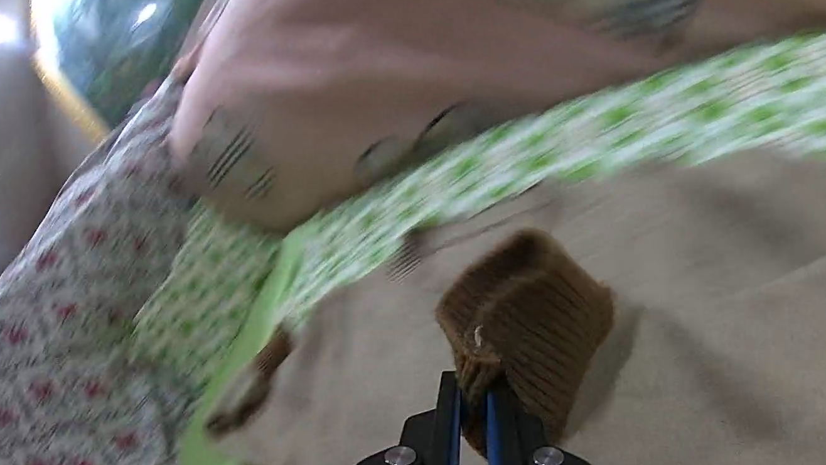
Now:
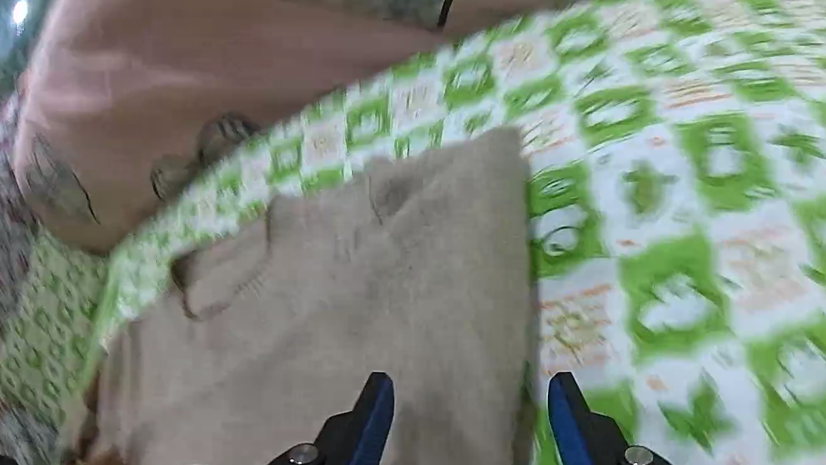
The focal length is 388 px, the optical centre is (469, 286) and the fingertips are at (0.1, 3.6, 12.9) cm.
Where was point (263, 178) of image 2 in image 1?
[506, 166]
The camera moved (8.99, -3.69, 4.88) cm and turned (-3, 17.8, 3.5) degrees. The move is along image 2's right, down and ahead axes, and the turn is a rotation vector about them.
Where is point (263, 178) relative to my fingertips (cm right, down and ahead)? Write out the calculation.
Same point in image 1: (506, 166)
Lens distortion: too large to triangulate
Estimated depth ≈ 26.1 cm
Right of the camera ≈ -16.0 cm
Down from the camera ≈ -8.3 cm
From the fingertips = (right, down, depth) − fingertips = (-16.0, -8.3, 26.1) − (0.1, 3.6, 12.9) = (-16.1, -11.9, 13.2) cm
Is that point where the fingertips would close? no
